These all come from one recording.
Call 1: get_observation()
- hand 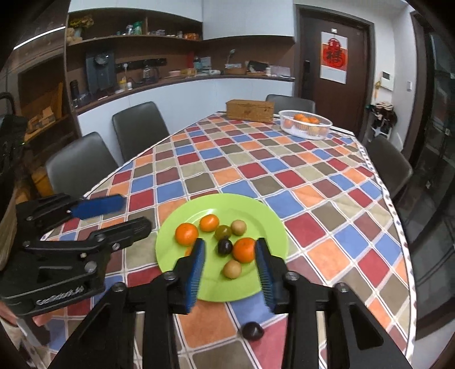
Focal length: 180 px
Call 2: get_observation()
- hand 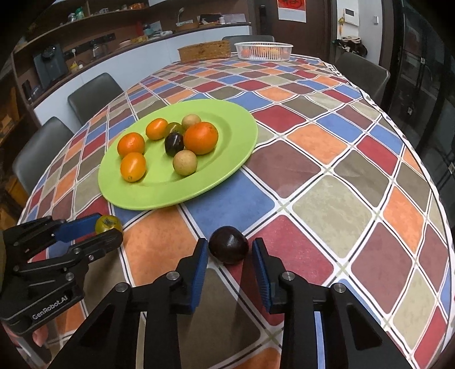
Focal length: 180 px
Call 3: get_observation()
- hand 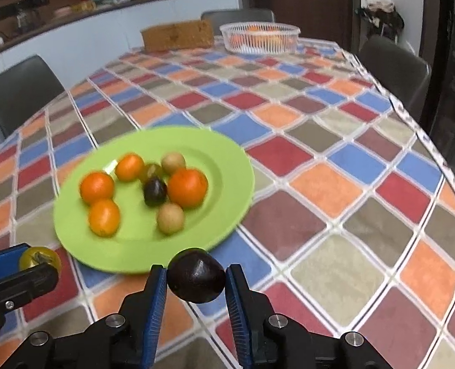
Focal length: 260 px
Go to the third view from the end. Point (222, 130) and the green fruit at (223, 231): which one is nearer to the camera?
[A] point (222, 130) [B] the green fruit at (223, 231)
B

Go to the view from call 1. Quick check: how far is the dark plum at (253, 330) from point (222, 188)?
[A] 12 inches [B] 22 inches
A

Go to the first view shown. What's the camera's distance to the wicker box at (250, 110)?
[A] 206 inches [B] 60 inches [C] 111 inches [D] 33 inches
D

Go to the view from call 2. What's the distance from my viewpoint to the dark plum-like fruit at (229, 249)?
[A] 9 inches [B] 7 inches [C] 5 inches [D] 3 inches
C

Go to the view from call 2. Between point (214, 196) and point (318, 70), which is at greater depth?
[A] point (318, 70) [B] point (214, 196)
A

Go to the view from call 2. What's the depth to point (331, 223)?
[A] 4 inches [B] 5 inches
B

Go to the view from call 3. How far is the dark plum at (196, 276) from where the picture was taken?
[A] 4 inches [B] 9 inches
A

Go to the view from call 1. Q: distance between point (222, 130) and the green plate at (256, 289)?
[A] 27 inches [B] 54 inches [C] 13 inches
A

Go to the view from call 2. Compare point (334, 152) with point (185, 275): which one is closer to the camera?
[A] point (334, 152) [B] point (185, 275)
B

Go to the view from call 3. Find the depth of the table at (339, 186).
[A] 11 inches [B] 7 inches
A

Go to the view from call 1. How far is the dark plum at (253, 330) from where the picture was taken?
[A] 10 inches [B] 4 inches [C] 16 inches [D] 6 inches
D

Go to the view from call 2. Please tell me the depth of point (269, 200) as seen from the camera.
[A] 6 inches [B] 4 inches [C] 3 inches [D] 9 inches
A

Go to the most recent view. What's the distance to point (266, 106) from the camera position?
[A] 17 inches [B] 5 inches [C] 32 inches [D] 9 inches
A

